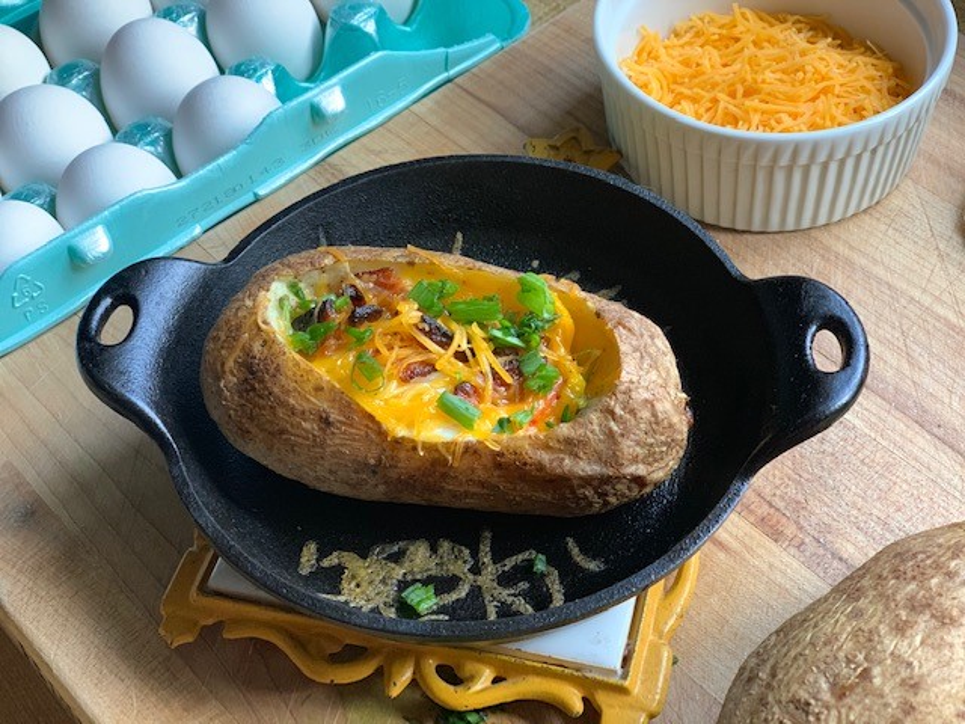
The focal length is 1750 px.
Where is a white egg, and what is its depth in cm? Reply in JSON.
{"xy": [151, 70], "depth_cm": 69.6}
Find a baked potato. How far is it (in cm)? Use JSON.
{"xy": [445, 383], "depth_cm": 52.2}
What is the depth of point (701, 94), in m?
0.629
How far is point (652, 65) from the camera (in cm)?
64.7
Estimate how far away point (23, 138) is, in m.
0.679
